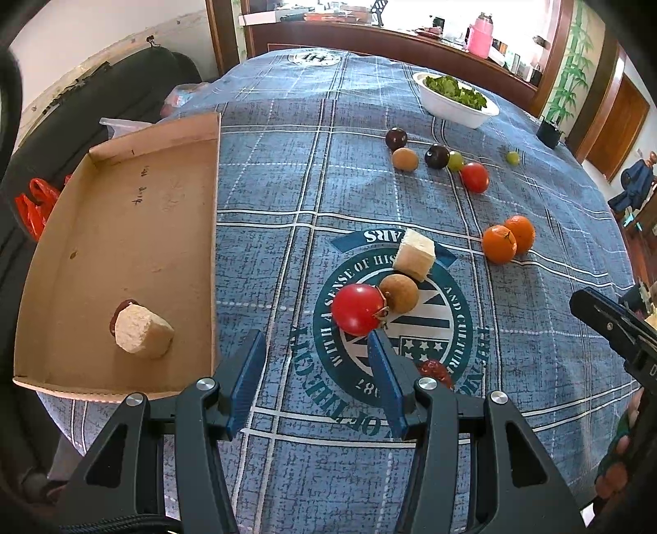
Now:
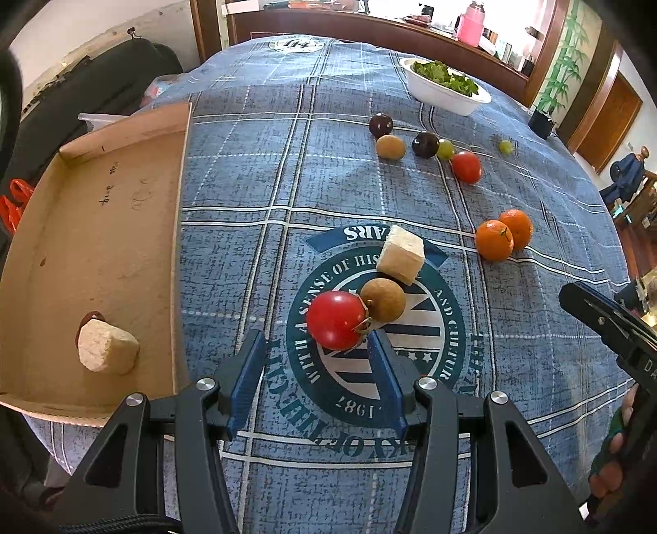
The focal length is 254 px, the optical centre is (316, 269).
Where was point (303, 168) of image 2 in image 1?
[326, 177]
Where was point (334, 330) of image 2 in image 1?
[357, 318]
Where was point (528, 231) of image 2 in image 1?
[530, 236]
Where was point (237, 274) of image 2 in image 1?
[268, 269]
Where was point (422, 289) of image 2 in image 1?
[433, 286]
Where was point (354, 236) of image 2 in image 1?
[373, 239]
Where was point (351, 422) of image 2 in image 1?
[369, 403]
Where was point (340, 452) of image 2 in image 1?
[359, 430]
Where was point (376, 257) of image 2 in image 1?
[392, 257]
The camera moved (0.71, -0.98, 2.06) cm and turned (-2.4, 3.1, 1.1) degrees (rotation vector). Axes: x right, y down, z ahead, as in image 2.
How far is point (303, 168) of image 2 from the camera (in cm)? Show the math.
In image 1: (326, 177)
Lens distortion: small
Without the rotation = (326, 177) rotated by (2.4, -3.1, -1.1) degrees = (310, 165)
Parallax in x = 310 - 303 = 7 px, too small to triangulate
Depth: about 21.0 cm
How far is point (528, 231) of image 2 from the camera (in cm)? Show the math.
In image 1: (530, 236)
Lens distortion: too large to triangulate
Depth: about 16.2 cm
